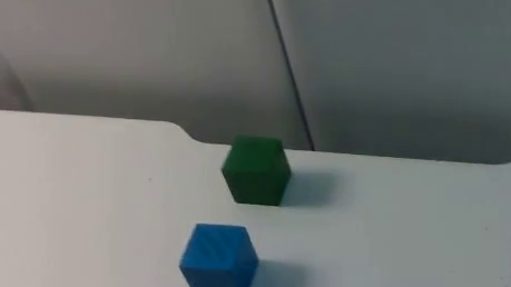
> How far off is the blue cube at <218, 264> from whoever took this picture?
The image puts the blue cube at <218, 264> at a depth of 59.3 cm.
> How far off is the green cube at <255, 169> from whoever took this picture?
The image puts the green cube at <255, 169> at a depth of 66.7 cm.
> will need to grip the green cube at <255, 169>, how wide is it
In reality, the green cube at <255, 169> is 7.1 cm wide.
